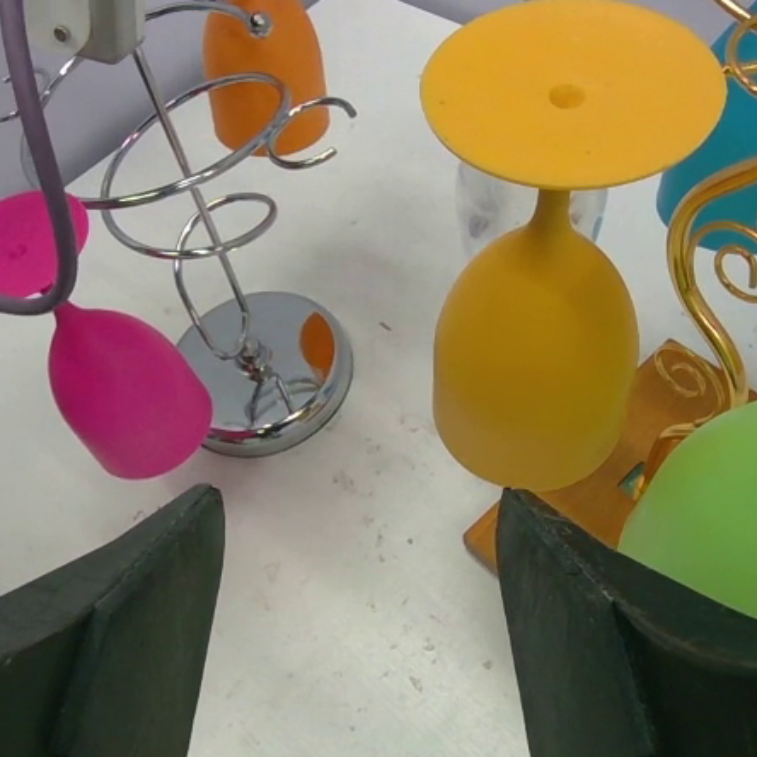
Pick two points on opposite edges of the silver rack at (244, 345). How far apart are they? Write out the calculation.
Real span ~ 25.3 cm
Edge pixels: (214, 450), (219, 79)
Span in pixels = sqrt((219 - 214)**2 + (450 - 79)**2) = 371 px
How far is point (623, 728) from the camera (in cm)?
7.5
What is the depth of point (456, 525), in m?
0.498
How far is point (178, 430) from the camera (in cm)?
45.2
